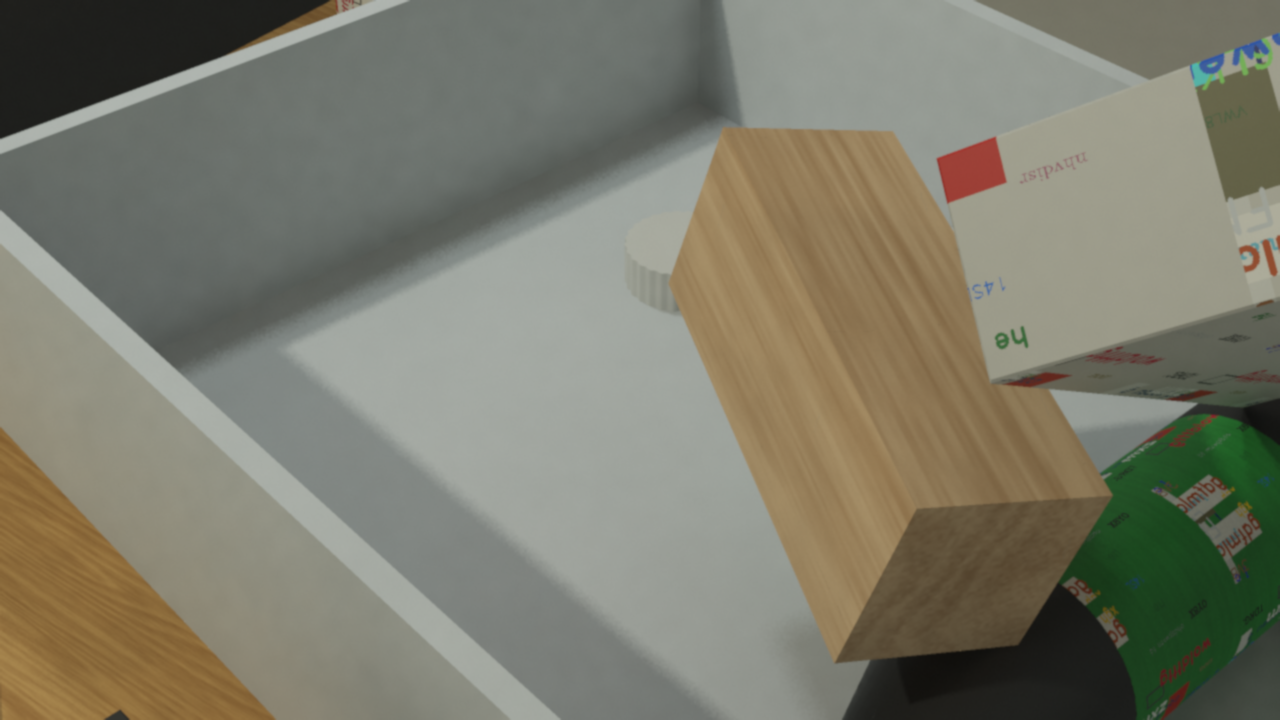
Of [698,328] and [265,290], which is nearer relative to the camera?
[698,328]

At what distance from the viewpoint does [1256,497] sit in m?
0.607

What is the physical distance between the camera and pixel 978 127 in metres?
0.805

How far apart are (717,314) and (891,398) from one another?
98 mm

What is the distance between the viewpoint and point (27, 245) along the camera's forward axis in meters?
0.641

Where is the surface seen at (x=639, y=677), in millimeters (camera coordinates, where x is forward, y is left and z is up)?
(639, 0, -111)

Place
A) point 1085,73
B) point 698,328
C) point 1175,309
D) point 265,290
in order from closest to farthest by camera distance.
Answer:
point 1175,309
point 698,328
point 1085,73
point 265,290

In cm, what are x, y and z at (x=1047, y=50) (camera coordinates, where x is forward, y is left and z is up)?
(75.7, -16.9, 12.8)

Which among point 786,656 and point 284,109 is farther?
point 284,109

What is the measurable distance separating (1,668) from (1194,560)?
41.0cm

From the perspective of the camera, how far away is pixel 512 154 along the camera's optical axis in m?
0.876

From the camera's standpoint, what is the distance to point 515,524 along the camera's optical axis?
0.700 meters

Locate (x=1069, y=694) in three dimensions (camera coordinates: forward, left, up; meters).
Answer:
(0.549, -0.129, -0.101)

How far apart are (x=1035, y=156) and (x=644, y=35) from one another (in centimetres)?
46.8

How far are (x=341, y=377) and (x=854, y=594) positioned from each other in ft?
1.055

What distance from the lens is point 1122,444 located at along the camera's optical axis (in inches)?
29.05

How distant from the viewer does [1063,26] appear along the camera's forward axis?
300.6 centimetres

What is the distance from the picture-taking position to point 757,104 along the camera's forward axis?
0.914 m

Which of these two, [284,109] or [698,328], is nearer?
[698,328]

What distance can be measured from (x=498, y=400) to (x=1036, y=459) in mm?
302

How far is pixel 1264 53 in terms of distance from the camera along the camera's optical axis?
0.423 meters

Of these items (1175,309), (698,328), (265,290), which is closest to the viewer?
(1175,309)

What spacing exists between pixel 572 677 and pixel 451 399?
162 mm
